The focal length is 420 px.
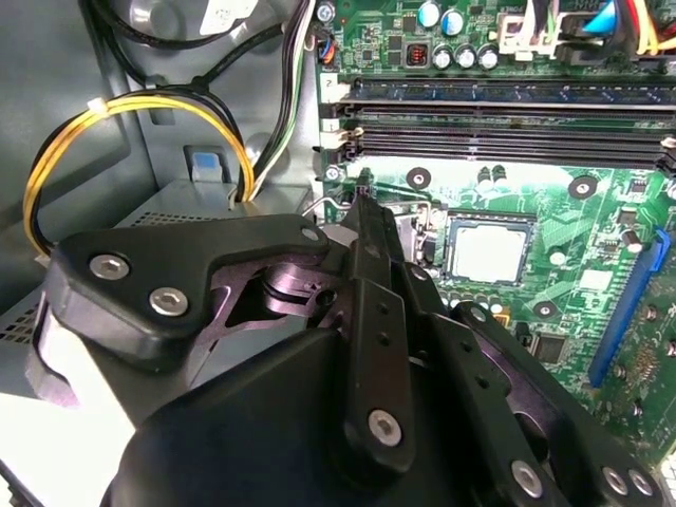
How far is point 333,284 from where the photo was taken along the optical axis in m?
0.115

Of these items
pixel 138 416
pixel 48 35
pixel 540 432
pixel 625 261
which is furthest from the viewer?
pixel 625 261

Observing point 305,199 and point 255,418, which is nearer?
point 255,418

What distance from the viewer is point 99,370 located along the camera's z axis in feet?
0.212

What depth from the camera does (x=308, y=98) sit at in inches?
8.06

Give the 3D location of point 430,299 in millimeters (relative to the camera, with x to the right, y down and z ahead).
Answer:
(26, 13, 116)

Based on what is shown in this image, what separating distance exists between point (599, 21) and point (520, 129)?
0.172ft

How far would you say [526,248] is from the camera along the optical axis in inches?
8.33

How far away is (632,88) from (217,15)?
0.151 metres

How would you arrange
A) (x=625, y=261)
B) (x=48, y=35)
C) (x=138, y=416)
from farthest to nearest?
(x=625, y=261) → (x=48, y=35) → (x=138, y=416)

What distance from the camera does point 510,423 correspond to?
0.076 meters

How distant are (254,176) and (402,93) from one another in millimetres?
86

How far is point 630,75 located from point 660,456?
0.161 m

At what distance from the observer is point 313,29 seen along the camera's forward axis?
0.566ft

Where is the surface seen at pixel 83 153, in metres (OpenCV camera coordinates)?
(-0.120, -0.046, 0.196)

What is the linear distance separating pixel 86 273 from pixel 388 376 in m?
0.054

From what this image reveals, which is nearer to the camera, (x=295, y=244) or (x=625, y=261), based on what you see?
(x=295, y=244)

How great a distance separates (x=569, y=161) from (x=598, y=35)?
0.176 ft

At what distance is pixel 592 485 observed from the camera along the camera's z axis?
0.076 meters

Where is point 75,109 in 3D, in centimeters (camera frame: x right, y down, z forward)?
(-12.1, -6.6, 19.1)

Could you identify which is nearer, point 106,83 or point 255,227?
point 255,227

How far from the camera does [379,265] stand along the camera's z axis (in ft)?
0.383

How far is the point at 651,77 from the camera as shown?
162mm
